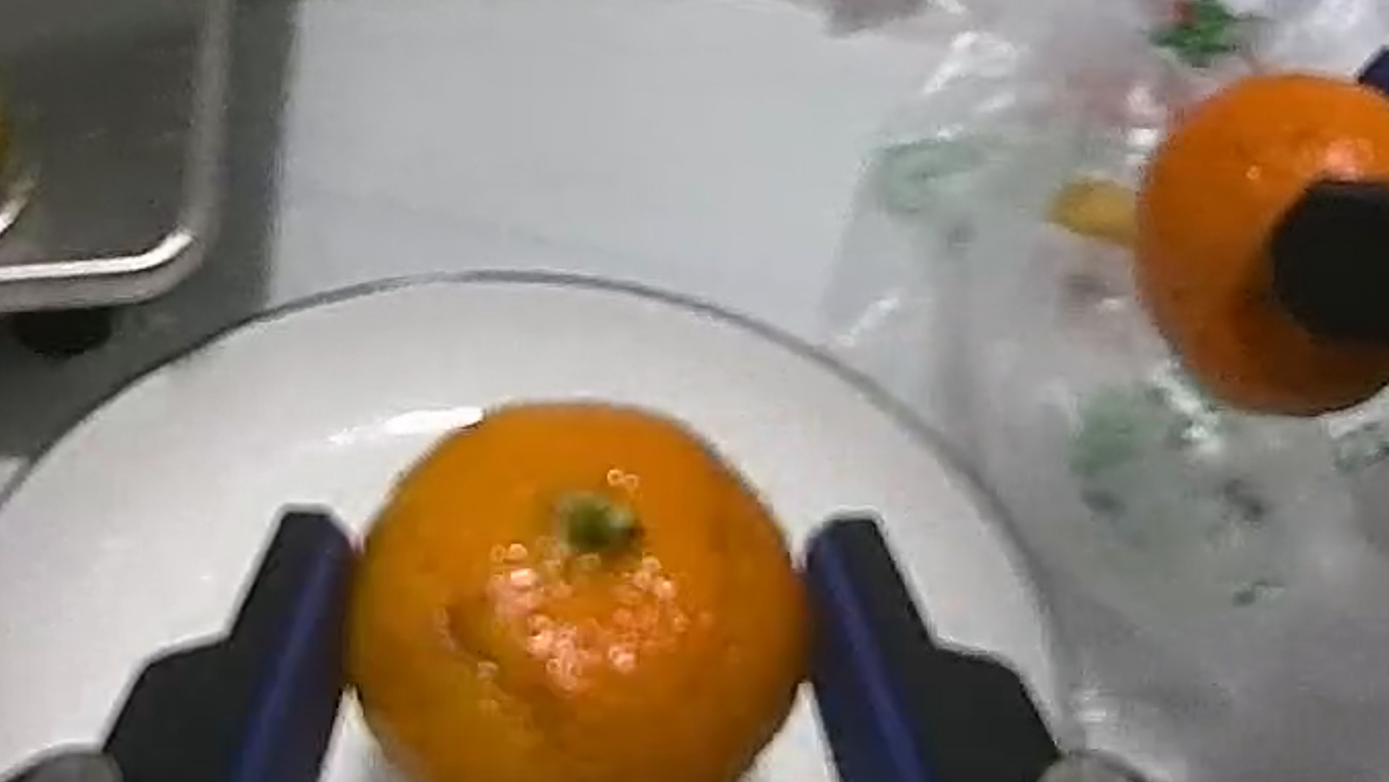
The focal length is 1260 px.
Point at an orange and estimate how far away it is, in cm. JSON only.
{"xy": [571, 610], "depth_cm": 10.3}
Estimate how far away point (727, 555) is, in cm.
11.0
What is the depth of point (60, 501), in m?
0.20
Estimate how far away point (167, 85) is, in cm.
22.1
